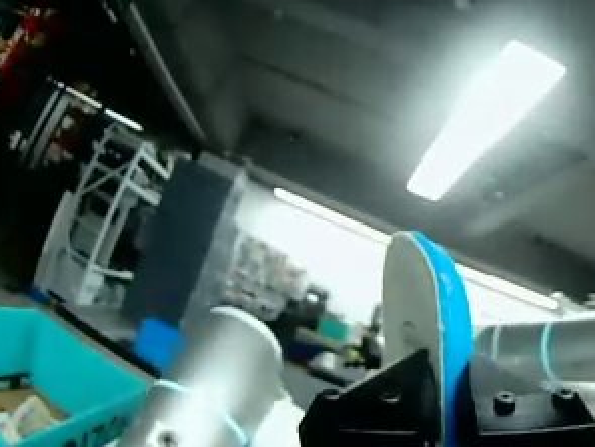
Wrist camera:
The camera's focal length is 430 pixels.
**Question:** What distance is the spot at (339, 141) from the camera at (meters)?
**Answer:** around 4.286 meters

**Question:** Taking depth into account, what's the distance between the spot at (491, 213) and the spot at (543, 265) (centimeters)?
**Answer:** around 137.3 centimeters

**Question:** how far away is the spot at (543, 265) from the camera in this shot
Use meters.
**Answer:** around 4.163 meters

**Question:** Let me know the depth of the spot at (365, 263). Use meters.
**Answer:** around 4.868 meters

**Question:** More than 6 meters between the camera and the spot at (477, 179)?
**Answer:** no

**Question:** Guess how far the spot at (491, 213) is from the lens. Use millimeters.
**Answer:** around 3462 millimeters

